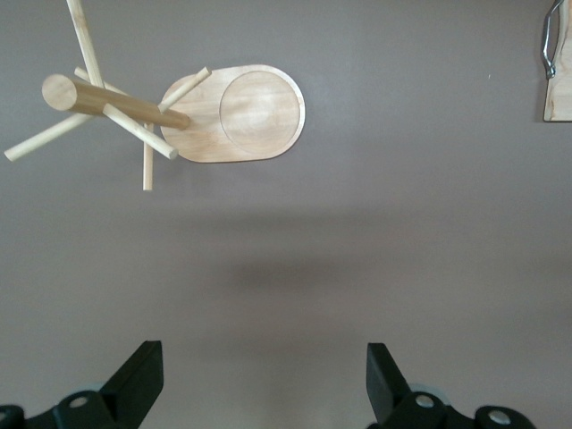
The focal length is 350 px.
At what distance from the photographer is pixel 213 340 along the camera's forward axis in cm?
59.1

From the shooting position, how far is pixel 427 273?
1.859 feet

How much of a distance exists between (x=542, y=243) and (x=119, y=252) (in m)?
0.69

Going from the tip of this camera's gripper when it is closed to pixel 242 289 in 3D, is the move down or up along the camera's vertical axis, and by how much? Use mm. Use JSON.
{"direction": "down", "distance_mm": 55}

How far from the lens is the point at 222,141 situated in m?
0.51

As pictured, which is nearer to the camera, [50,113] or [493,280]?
[50,113]

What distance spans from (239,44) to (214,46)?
0.04 meters

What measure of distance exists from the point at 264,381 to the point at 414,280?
31.3 centimetres

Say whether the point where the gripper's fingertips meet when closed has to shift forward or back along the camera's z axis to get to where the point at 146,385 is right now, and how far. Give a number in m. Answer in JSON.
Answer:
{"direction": "back", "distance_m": 0.031}

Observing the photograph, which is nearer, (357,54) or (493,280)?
(357,54)

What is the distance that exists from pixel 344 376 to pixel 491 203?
380 millimetres

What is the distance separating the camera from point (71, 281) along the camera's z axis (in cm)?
57.0

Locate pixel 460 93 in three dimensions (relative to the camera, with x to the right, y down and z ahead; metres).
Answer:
(0.254, -0.185, 0.508)

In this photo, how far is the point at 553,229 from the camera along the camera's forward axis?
1.806ft

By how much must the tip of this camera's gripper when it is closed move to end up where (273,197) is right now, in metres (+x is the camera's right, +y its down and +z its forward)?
(-0.013, -0.094, 0.377)

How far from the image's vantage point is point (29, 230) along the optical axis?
0.55 metres

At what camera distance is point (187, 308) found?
580 millimetres

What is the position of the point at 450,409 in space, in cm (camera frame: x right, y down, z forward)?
(4.9, 5.8, 10.4)

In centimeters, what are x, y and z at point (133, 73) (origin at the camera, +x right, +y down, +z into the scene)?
(-22.7, -21.2, 50.3)

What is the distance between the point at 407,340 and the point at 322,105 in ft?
1.36

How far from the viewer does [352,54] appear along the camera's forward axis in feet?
1.63

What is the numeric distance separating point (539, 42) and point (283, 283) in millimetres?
520

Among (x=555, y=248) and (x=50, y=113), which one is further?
(x=555, y=248)

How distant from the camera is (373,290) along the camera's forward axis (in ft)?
1.88

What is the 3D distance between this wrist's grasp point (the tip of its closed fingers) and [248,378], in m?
0.50
